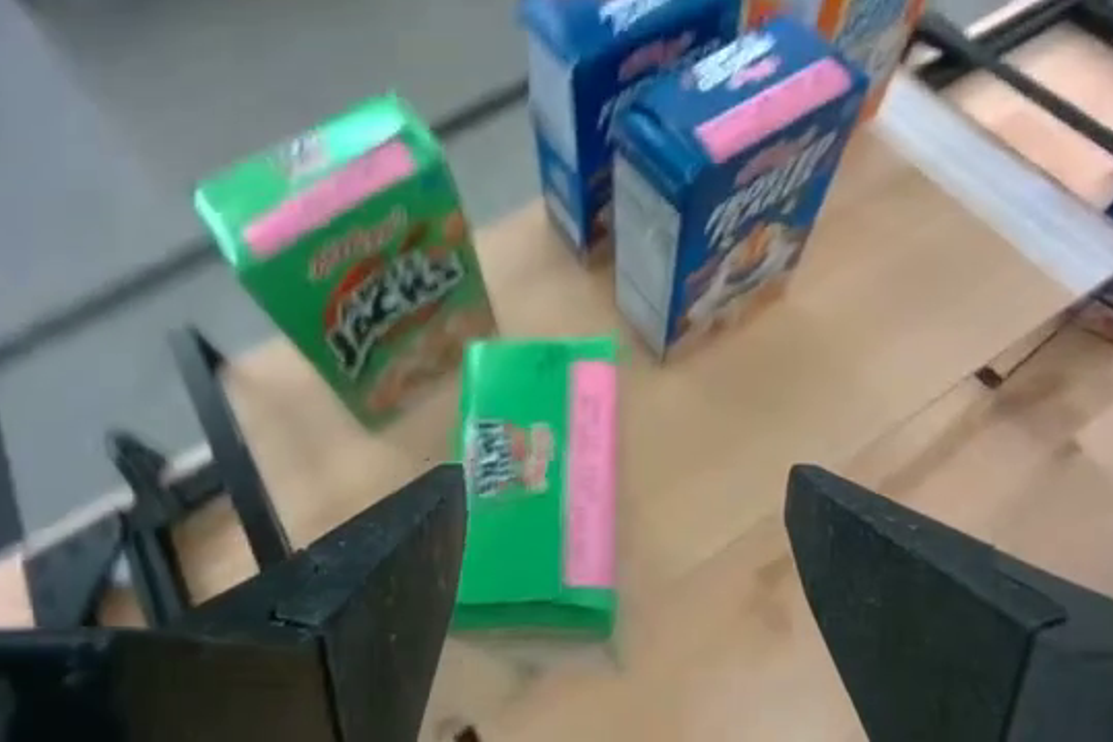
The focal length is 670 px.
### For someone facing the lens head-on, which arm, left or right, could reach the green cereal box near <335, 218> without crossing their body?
right

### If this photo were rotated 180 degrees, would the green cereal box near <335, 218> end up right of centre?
yes

